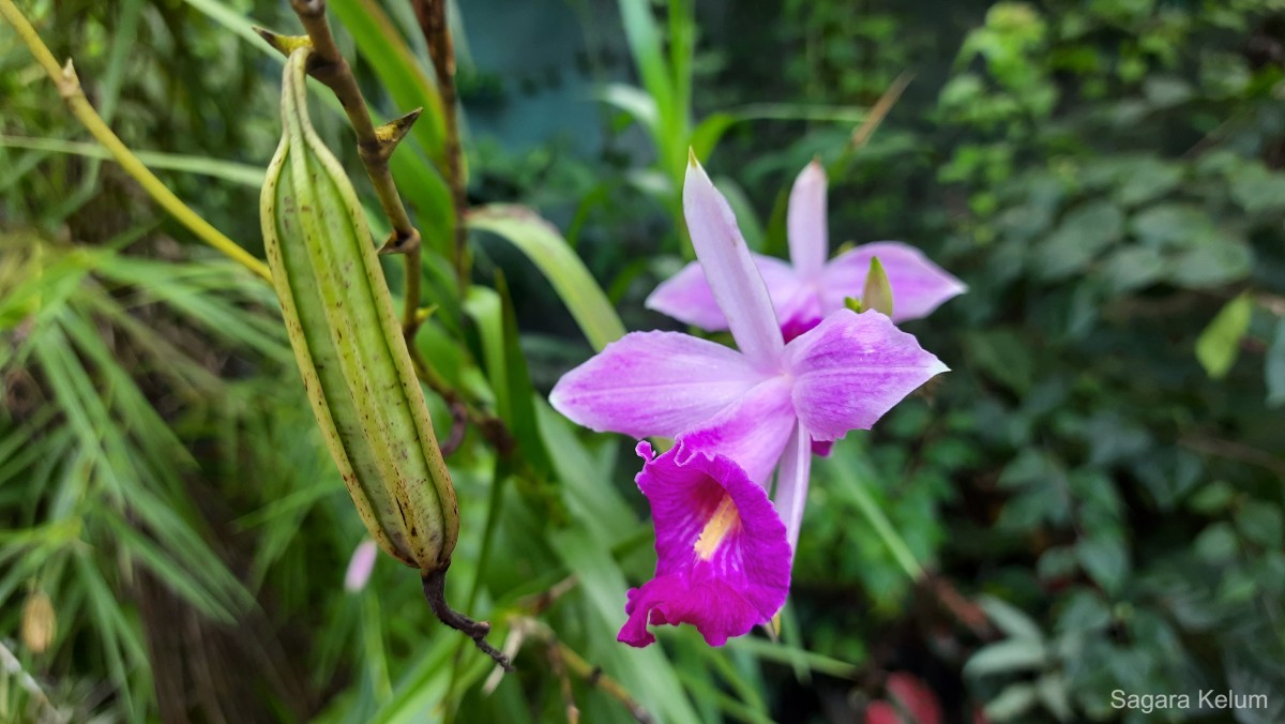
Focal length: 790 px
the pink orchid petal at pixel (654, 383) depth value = 13 centimetres
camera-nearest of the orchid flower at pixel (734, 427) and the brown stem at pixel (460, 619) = the brown stem
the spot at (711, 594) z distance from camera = 12 centimetres
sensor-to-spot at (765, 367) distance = 13 centimetres
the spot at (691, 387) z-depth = 13 centimetres
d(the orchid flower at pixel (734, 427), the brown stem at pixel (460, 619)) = 5 centimetres
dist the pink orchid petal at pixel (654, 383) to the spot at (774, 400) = 2 centimetres
